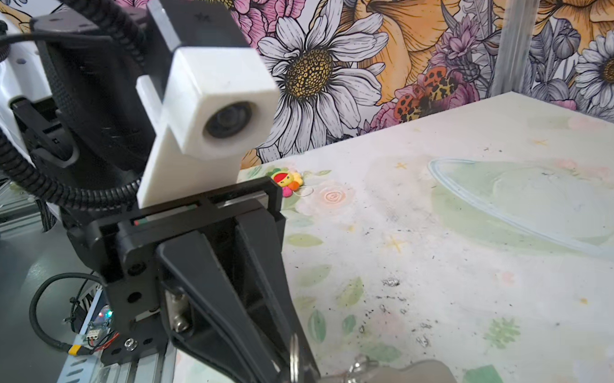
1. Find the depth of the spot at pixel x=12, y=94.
228 mm
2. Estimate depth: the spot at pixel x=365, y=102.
694 mm
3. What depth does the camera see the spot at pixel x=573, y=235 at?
355 mm
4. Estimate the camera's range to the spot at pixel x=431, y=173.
503 mm
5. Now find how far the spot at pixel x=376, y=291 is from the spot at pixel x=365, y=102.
462 mm
